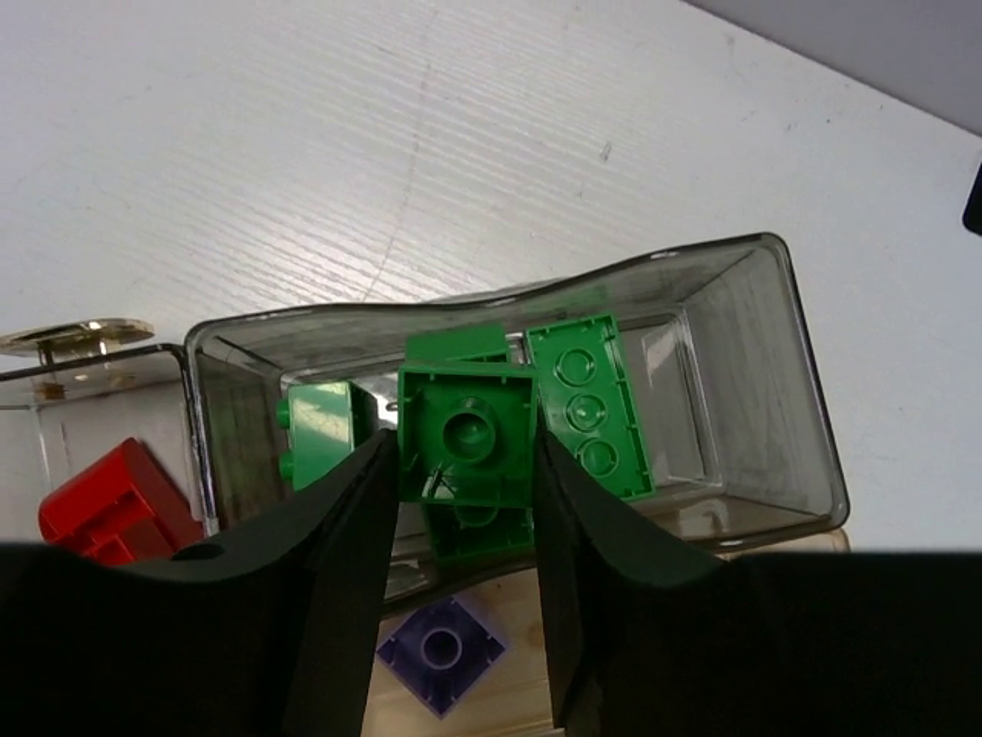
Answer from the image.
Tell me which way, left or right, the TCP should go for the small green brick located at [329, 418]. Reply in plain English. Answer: Left, I think.
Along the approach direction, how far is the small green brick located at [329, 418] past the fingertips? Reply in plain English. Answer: 22 millimetres from the fingertips.
